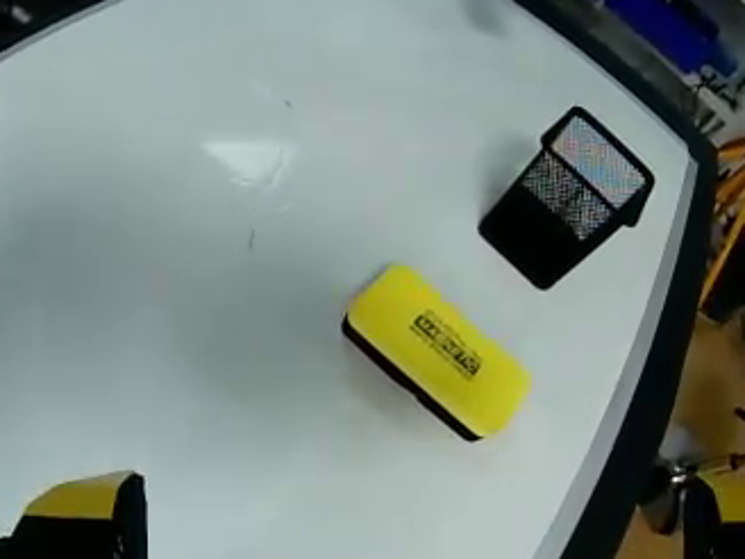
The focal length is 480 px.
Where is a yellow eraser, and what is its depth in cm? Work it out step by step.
Location: (412, 332)
Opposite edges: (364, 290), (510, 417)
Span in pixels = √((510 - 364)² + (417 - 290)²) = 194 px
Actual span ≈ 11.0 cm
Depth = focal length · actual span / span in pixels = 480 · 11.0 / 194 = 27.2 cm
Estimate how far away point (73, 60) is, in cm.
29.6
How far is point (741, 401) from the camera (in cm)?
158.9
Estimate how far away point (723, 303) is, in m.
1.693
